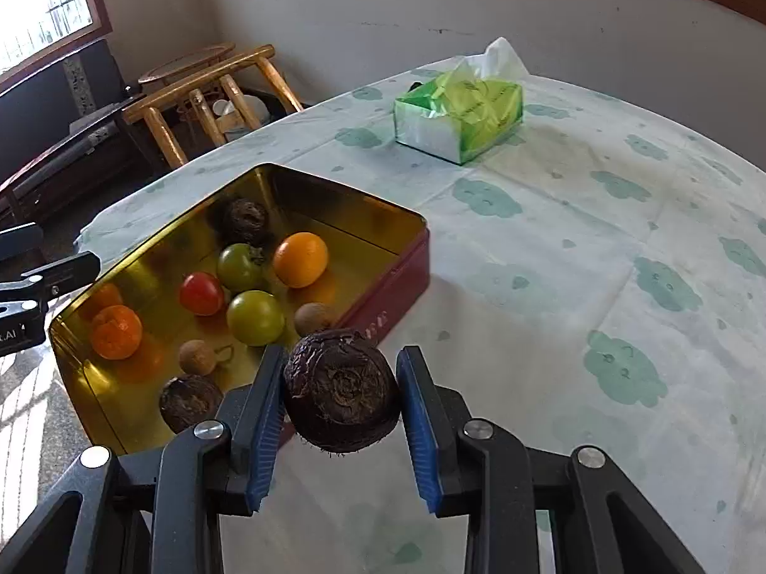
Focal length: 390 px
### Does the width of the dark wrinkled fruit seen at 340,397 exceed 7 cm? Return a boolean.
False

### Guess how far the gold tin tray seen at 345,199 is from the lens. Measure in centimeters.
28.6 cm

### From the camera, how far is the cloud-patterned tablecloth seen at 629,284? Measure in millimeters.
228 mm

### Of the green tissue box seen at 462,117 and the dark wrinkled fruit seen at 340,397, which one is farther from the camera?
The green tissue box

